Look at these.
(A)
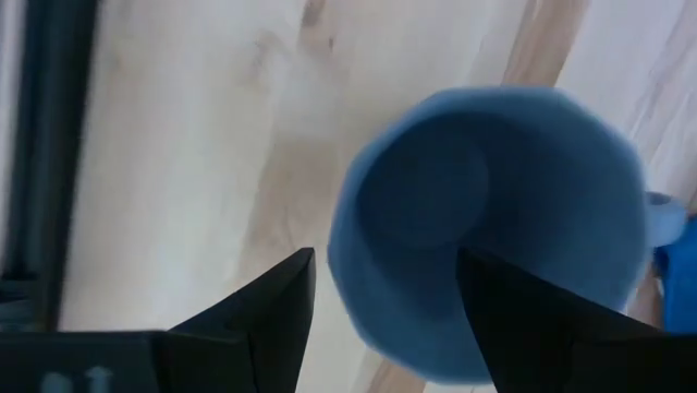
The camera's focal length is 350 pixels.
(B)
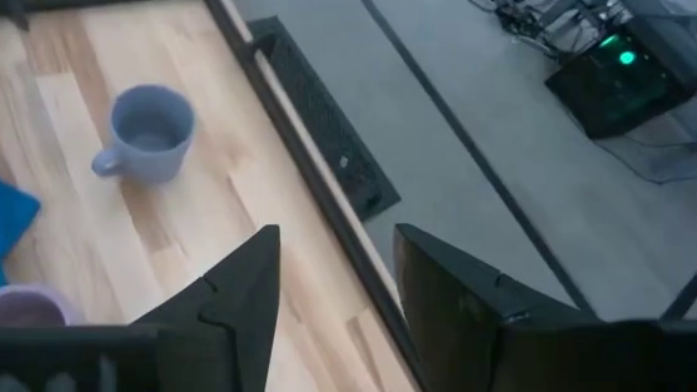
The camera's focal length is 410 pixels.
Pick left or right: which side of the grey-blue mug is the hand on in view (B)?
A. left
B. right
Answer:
B
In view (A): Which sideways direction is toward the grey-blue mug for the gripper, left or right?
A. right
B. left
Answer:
A
